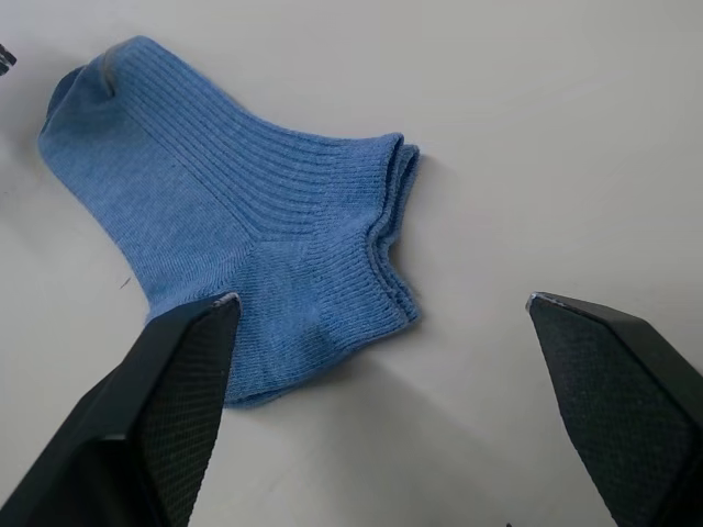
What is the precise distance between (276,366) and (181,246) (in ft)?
0.209

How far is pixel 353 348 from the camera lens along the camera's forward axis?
0.116m

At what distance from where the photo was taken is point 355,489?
113 mm

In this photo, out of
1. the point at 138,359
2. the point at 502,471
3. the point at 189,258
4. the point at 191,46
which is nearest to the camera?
the point at 138,359

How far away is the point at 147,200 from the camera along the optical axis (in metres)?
0.170

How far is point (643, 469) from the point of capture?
6.3cm

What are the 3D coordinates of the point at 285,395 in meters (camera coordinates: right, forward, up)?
(-0.020, 0.127, -0.040)

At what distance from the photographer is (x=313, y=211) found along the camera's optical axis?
0.448 feet

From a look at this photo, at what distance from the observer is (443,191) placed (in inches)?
5.17

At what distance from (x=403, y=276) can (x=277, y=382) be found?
1.83 inches

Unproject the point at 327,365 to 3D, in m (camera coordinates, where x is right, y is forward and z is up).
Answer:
(-0.007, 0.118, -0.029)

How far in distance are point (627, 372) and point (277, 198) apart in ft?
0.364

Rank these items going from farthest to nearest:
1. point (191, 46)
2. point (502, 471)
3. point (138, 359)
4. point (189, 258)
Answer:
point (191, 46) > point (189, 258) > point (502, 471) > point (138, 359)

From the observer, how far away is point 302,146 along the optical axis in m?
0.147

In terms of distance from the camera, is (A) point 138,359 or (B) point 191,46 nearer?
(A) point 138,359

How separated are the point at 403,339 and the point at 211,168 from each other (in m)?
0.099

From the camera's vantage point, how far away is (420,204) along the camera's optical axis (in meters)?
0.132

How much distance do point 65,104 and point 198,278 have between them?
12.4cm

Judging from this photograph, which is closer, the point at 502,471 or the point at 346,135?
the point at 502,471

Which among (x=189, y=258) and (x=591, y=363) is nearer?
(x=591, y=363)

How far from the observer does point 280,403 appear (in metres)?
0.127

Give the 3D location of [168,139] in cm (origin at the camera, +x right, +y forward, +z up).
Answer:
(-7.6, 17.7, 5.0)

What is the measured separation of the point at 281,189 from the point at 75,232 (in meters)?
0.109
